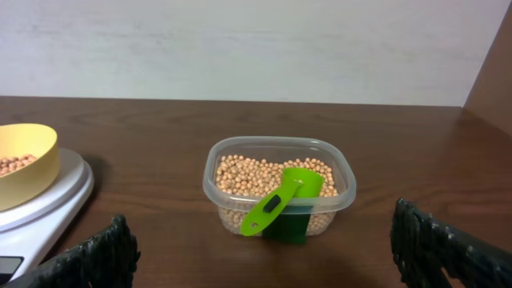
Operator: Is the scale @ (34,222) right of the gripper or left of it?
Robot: Left.
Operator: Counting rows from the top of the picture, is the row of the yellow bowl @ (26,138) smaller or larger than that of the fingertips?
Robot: Smaller.
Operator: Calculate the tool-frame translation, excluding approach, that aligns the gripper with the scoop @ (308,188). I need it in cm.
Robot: Right 5.9 centimetres, down 9.3 centimetres.
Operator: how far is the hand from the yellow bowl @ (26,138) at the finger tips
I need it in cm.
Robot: 36.2 centimetres.
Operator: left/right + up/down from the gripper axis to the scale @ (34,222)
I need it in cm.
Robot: Left 22.9 centimetres, down 11.6 centimetres.
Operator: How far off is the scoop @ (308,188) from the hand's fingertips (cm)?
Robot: 20.0 centimetres.
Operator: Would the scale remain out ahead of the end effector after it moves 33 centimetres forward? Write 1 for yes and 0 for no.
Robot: 0
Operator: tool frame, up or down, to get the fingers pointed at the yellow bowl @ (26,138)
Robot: Down.
